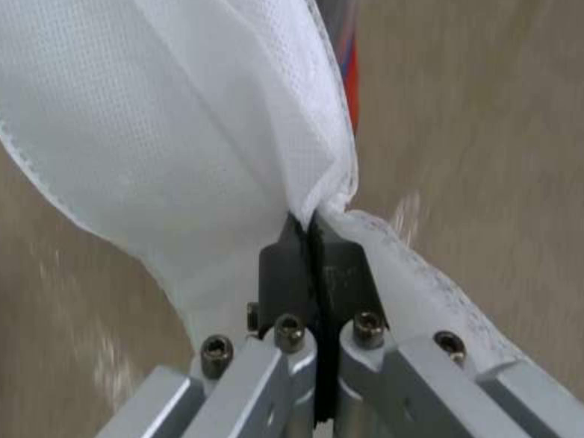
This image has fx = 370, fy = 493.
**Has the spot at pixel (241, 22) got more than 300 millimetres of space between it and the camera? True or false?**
False.

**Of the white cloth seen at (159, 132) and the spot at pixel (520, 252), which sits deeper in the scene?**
The spot at pixel (520, 252), by depth.

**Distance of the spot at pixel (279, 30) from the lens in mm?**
132 millimetres from the camera.

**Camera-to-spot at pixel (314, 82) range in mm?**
Approximately 138 millimetres.

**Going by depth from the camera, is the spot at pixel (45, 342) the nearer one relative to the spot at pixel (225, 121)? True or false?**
False.

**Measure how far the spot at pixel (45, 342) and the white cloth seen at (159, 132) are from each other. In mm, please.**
Straight line: 379 millimetres.

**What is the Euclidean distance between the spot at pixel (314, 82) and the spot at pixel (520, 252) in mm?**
Somewhere around 529 millimetres.

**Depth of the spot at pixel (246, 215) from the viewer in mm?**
Approximately 154 millimetres.

